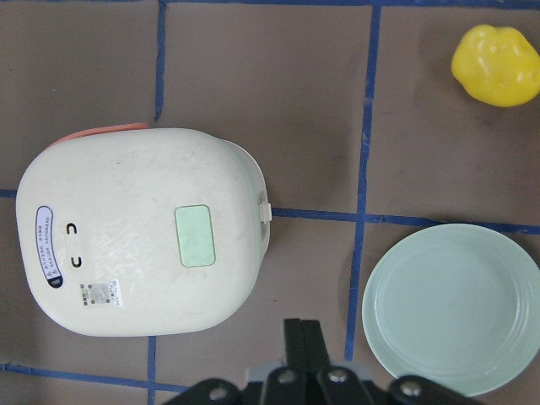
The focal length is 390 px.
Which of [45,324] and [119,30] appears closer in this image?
[119,30]

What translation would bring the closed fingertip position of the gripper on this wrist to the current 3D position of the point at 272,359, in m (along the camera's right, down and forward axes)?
(-0.014, 0.139, 0.325)

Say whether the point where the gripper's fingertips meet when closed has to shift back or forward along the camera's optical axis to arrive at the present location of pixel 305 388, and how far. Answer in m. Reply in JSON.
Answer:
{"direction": "back", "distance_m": 0.050}

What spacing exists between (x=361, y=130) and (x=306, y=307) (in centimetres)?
22.0

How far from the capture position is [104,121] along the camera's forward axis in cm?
47.3

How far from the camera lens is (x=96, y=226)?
11.24 inches

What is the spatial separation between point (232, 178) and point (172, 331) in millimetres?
130

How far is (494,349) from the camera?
0.45m

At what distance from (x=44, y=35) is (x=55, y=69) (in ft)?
0.14

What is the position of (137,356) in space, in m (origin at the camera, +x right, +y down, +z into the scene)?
(-0.177, 0.202, 0.503)

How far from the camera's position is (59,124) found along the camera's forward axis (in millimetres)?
479

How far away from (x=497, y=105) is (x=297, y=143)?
212 mm

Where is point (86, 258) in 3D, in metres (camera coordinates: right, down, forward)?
(-0.140, 0.044, 0.289)

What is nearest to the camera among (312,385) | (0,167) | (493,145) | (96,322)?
(312,385)

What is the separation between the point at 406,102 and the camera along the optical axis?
0.43 m

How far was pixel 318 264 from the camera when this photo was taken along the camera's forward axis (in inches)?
18.32

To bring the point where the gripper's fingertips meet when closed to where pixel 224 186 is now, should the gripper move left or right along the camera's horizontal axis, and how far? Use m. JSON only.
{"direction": "left", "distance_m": 0.048}

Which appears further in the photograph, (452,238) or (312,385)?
(452,238)

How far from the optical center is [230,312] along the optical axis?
30.3 centimetres

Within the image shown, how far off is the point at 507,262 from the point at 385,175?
164 mm

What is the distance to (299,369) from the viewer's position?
118mm

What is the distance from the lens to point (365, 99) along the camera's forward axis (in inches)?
17.28

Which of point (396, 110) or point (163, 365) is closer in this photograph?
point (396, 110)

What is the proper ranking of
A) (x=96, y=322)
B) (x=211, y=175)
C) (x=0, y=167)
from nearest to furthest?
(x=211, y=175), (x=96, y=322), (x=0, y=167)

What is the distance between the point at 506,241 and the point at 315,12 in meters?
0.33

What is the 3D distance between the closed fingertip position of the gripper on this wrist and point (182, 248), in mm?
148

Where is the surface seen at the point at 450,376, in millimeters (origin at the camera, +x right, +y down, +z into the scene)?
(205, 207, 454)
